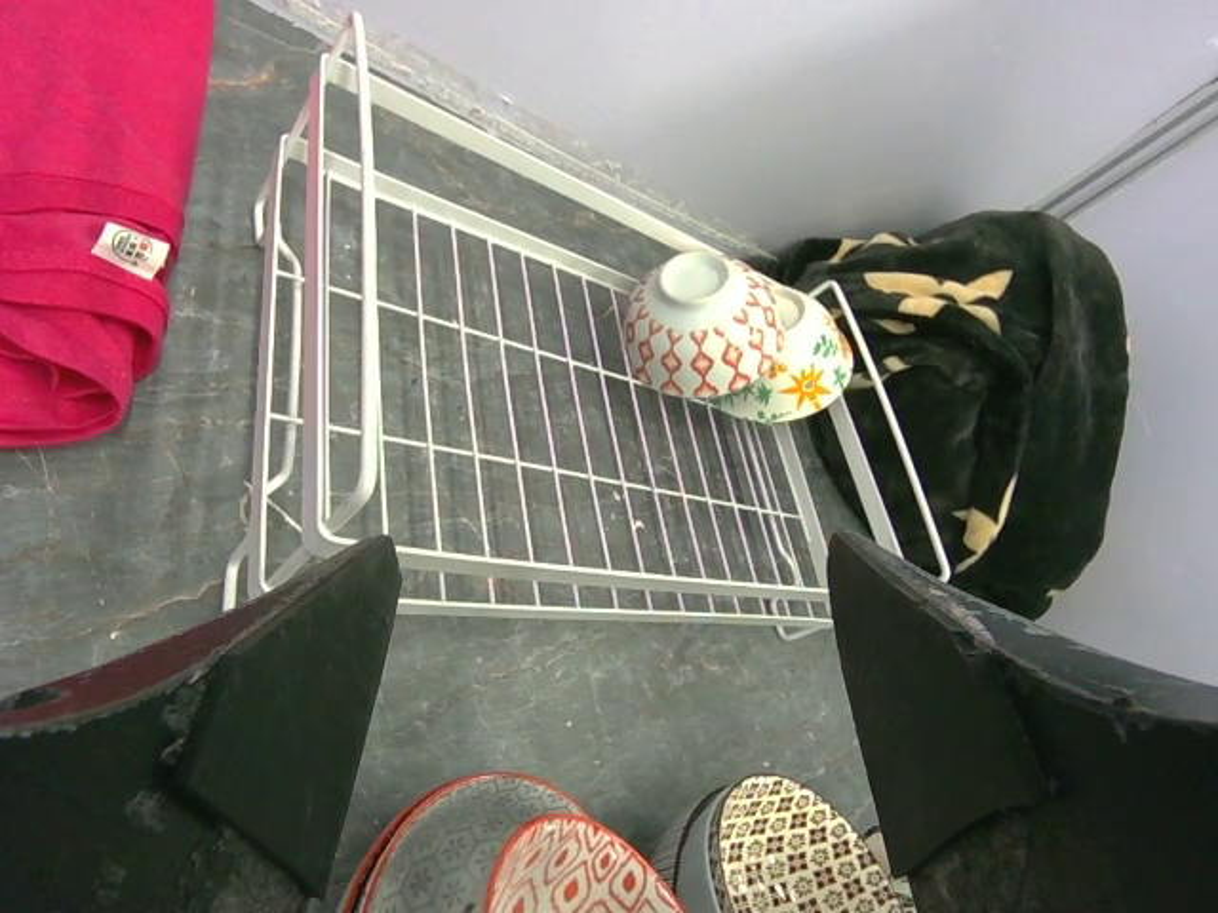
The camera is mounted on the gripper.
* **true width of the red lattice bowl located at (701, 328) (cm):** 10.4
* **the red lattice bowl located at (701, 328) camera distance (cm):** 47.9
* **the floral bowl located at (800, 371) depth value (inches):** 20.8
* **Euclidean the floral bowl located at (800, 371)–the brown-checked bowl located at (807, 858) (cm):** 31.1
